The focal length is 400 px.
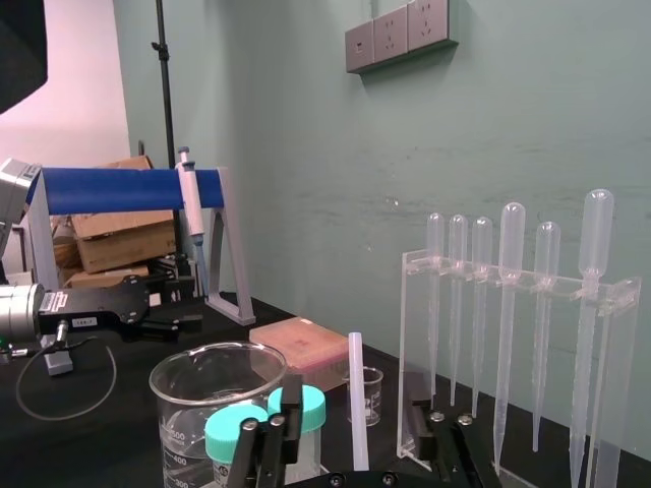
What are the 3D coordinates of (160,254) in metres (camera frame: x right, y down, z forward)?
(-0.753, 0.018, 1.776)

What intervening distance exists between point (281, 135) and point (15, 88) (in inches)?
27.17

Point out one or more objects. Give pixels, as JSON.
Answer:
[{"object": "rod", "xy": [356, 402]}]

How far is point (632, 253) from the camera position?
21.72 inches

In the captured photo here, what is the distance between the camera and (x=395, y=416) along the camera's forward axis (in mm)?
421

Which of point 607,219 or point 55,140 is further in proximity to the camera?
point 55,140

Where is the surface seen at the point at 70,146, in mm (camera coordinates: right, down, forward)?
(-1441, -578, 2210)

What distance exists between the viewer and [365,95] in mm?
893

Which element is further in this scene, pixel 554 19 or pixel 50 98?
pixel 50 98

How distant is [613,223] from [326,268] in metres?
0.670

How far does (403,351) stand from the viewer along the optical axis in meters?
0.343

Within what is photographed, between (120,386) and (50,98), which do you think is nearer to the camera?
(120,386)

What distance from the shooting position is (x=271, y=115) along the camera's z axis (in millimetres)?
1192

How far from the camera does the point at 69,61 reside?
2.163 metres

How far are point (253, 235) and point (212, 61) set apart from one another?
65.7cm

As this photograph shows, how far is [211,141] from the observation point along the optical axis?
5.023 feet

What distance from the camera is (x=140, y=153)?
2.239 m

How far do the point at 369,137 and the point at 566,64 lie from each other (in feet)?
1.344
